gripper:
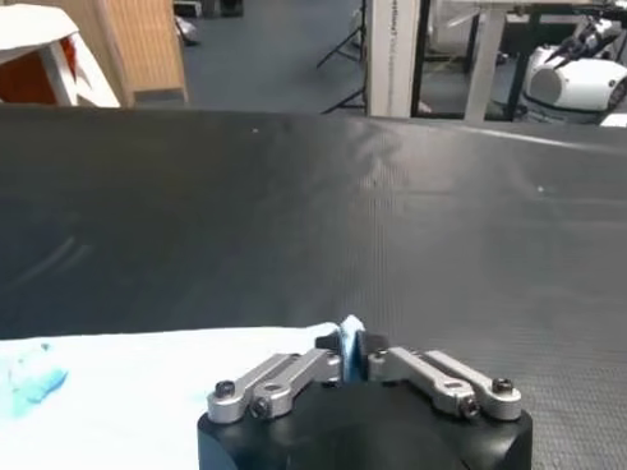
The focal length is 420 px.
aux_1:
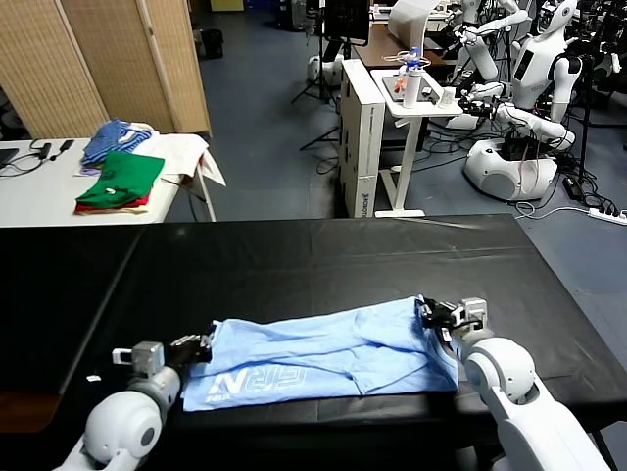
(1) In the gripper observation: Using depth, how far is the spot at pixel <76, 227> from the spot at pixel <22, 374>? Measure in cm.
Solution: 15.0
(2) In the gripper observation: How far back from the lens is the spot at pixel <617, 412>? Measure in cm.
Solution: 20.2
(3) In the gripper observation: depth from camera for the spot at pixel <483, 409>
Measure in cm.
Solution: 14.7
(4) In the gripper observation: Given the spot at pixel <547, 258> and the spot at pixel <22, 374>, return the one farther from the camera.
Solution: spot at pixel <547, 258>
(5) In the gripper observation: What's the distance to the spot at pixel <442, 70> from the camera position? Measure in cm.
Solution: 295.6
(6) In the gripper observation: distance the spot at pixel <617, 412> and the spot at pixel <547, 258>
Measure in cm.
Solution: 11.3
